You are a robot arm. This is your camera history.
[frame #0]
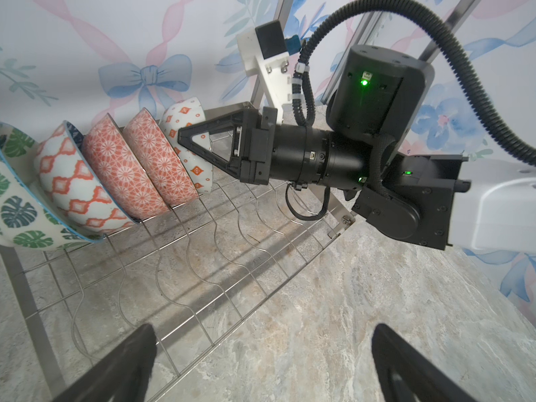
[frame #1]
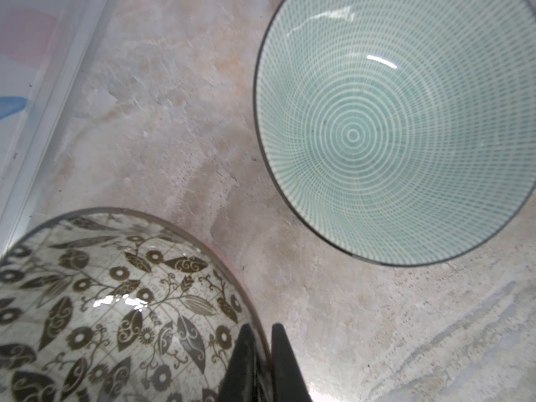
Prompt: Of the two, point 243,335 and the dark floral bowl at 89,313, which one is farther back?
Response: The dark floral bowl at 89,313.

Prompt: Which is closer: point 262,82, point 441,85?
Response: Point 262,82.

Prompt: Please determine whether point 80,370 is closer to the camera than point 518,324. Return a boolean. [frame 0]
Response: True

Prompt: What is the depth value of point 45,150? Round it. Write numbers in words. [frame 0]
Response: Nineteen centimetres.

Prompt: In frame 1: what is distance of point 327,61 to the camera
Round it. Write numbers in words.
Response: Eleven centimetres.

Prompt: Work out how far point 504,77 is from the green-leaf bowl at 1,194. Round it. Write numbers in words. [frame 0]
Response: Seventy-two centimetres.

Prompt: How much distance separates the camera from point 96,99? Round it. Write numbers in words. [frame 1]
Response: Thirteen centimetres.

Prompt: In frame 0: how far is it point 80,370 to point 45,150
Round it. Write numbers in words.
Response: Twenty centimetres.

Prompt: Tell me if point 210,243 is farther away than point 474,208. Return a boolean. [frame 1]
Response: True

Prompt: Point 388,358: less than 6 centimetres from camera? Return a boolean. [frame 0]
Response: False

